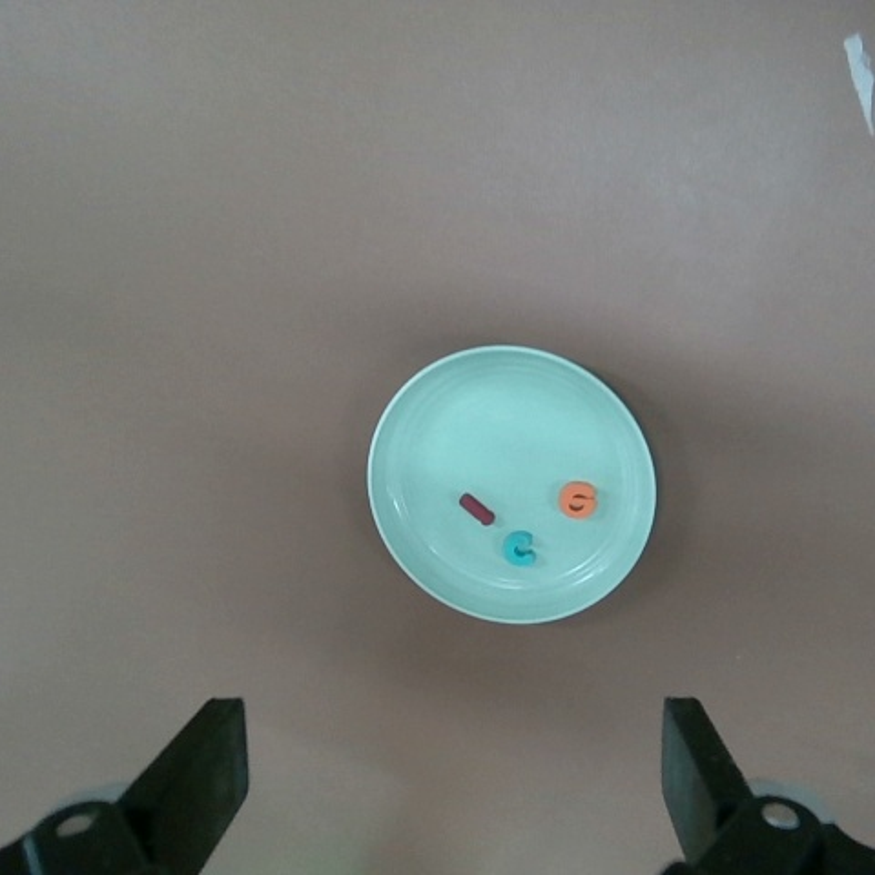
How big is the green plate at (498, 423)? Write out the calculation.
Physical span ≈ 19.7 cm
Edge pixels: (369, 484), (655, 484)
Apparent span = 655 - 369 = 286 px
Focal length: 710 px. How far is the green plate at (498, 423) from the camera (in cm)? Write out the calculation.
Depth = focal length · physical span / apparent span = 710 · 19.7 / 286 = 48.9 cm
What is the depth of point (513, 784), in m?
0.57
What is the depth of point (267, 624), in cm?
57.5
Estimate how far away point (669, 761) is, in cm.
14.5
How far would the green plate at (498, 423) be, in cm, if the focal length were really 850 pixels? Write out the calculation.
Depth = focal length · physical span / apparent span = 850 · 19.7 / 286 = 58.5 cm
